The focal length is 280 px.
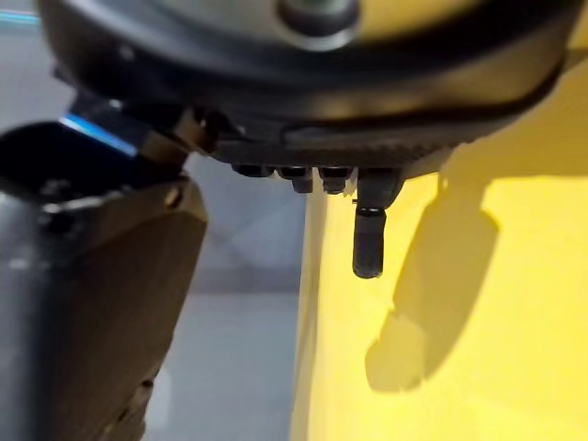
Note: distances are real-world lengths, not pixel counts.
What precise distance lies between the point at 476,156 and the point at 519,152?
0.66 inches

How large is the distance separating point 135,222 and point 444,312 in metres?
0.12

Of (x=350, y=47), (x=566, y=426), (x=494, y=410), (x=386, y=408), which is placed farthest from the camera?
(x=386, y=408)

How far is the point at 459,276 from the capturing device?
0.354 feet

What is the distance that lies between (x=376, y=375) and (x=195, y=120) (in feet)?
0.59

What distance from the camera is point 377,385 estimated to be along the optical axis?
0.565ft

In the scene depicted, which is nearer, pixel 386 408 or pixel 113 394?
pixel 113 394

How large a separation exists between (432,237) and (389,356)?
0.08m

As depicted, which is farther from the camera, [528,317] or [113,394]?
[528,317]

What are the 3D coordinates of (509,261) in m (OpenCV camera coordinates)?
(0.066, 0.010, 0.087)

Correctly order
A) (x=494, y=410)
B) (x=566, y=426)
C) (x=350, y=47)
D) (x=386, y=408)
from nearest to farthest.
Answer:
1. (x=350, y=47)
2. (x=566, y=426)
3. (x=494, y=410)
4. (x=386, y=408)

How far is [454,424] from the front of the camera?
0.10m

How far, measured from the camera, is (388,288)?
0.17 meters

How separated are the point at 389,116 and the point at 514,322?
76 mm

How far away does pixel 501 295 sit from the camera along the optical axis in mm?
89

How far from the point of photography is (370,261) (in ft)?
0.37

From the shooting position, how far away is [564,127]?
0.07 metres

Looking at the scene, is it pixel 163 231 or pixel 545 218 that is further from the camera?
pixel 545 218

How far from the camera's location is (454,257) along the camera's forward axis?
4.39 inches

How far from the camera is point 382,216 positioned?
111mm

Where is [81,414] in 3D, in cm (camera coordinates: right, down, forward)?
(-4.1, 3.4, 5.0)

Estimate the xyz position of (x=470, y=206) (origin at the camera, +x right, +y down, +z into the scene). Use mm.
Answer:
(64, -9, 103)

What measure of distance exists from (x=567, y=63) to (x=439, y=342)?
4.09 inches
